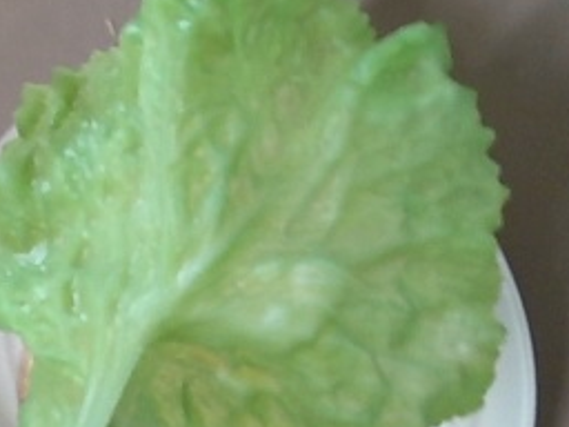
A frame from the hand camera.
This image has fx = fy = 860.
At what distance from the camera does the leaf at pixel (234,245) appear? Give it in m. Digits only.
0.156
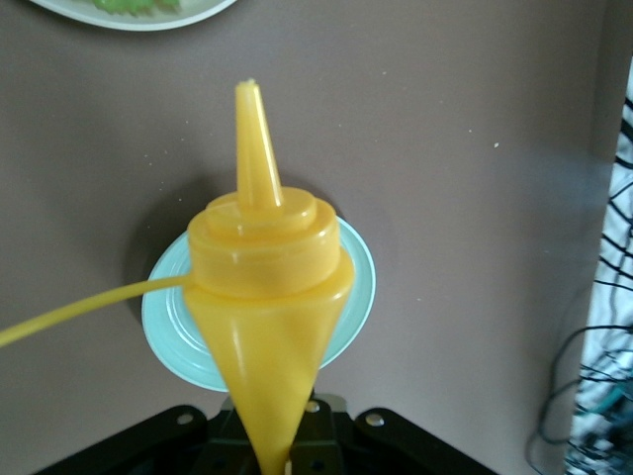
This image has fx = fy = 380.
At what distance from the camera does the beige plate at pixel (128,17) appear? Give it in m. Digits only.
0.209
